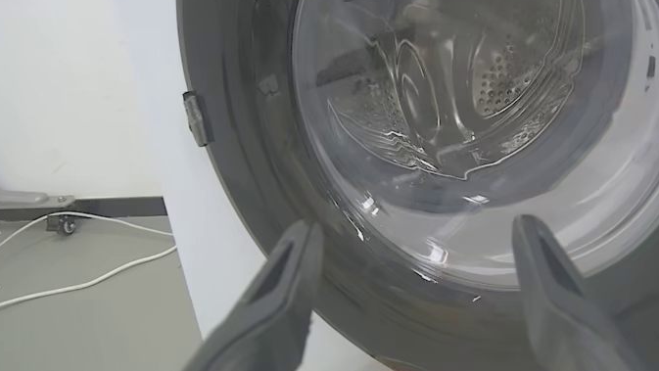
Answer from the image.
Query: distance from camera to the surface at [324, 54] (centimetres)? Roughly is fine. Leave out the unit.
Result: 47
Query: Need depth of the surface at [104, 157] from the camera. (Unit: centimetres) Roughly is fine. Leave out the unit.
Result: 120
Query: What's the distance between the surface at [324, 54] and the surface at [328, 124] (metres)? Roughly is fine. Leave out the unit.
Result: 0.07
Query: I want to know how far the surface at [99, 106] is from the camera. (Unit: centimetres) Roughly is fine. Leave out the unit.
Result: 114
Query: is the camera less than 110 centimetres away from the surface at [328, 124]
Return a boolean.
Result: true
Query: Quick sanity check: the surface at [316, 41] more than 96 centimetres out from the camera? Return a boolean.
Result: false
